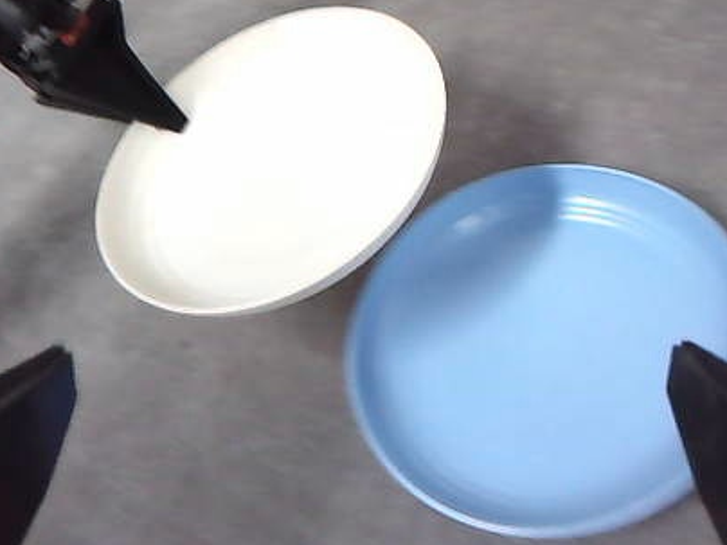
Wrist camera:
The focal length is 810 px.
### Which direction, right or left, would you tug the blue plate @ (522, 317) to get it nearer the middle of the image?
left

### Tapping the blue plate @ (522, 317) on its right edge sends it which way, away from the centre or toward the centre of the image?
toward the centre

